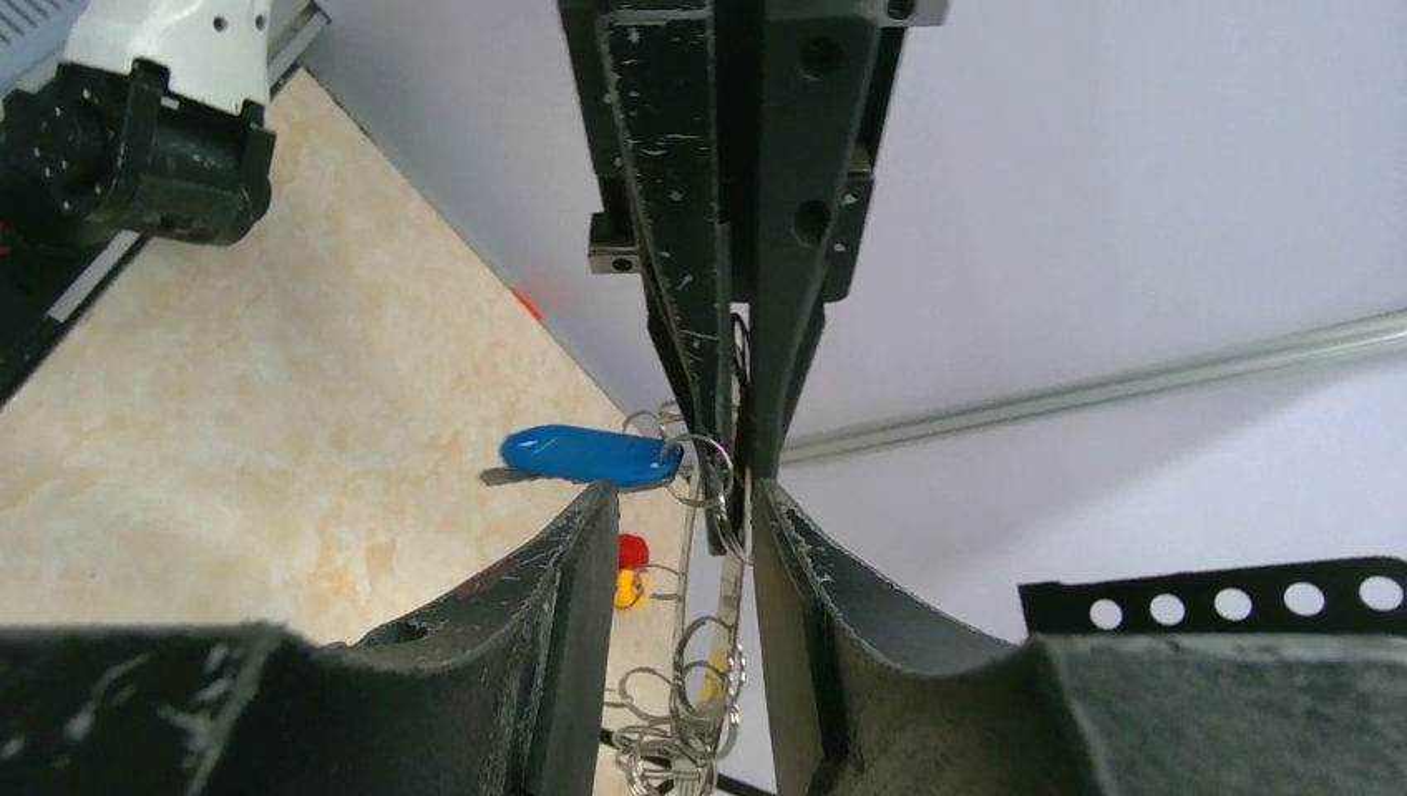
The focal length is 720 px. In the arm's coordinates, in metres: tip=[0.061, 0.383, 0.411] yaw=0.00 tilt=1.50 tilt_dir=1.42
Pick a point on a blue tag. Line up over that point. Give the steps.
Blue tag: at (578, 455)
Where the gripper would land: left of the picture
Offset right in the picture ≈ 0.005 m
Offset up in the picture ≈ 0.020 m
Picture right, in the arm's axes = (cos(yaw), sin(yaw)) = (cos(0.00), sin(0.00)) = (1.000, 0.000)
Picture up, in the arm's axes = (-sin(yaw), cos(yaw)) = (0.000, 1.000)
Move = offset right × picture right + offset up × picture up = 0.005 × (1.000, 0.000) + 0.020 × (0.000, 1.000) = (0.005, 0.020) m
Target = tip + move = (0.061, 0.383) + (0.005, 0.020) = (0.066, 0.403) m
Length of the move = √(0.005² + 0.020²) = 0.021 m
Lined up to begin with (within 0.02 m)? 0.021 ≥ 0.02, so no
